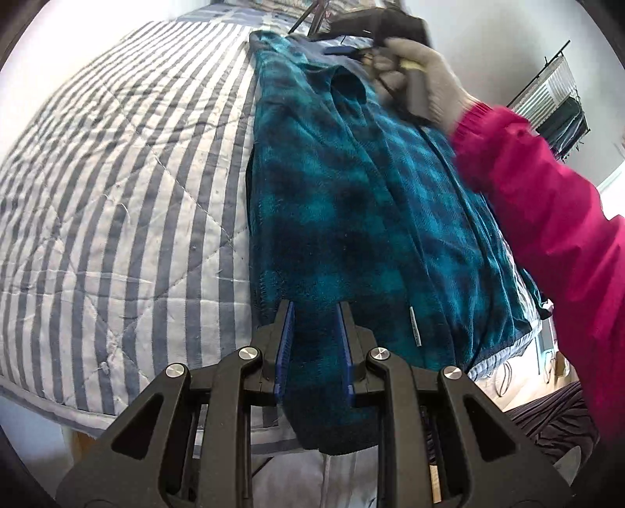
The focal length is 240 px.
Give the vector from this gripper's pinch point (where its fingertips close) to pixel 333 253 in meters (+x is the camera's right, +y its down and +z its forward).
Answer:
(0.015, -0.032, 0.041)

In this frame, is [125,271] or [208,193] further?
[208,193]

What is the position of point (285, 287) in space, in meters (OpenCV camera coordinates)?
(-0.016, 0.024, 0.146)

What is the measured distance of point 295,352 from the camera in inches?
5.27

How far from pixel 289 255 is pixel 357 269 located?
0.172ft

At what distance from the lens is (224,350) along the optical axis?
0.135 meters

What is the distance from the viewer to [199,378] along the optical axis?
0.069 meters

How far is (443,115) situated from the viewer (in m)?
0.206

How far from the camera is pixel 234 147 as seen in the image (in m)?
0.207

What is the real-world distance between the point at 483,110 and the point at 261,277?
281 mm

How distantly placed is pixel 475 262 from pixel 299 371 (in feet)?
0.871

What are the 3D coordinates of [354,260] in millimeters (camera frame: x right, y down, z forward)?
(31, 8, 177)

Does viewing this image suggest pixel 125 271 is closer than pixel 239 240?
Yes

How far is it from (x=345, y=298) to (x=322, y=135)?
16.4 centimetres

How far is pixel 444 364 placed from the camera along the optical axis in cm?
16.7

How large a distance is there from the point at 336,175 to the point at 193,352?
0.591 feet

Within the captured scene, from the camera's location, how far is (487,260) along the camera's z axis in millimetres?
276

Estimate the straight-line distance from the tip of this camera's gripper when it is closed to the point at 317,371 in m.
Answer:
0.040

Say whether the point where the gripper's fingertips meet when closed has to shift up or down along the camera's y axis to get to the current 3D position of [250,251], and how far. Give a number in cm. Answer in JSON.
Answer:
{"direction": "up", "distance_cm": 3.3}

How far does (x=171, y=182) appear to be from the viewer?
0.166 m

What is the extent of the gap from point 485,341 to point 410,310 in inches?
5.57

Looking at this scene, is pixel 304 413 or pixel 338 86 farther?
pixel 338 86

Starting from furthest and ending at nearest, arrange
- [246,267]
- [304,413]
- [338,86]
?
[338,86] > [246,267] > [304,413]

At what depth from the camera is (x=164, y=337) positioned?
0.121m

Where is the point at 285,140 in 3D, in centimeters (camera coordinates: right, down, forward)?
(-2.4, -9.6, 19.9)

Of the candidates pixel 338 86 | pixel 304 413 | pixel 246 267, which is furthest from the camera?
pixel 338 86

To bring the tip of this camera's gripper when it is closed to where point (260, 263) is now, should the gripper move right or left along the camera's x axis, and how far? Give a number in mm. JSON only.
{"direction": "left", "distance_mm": 32}
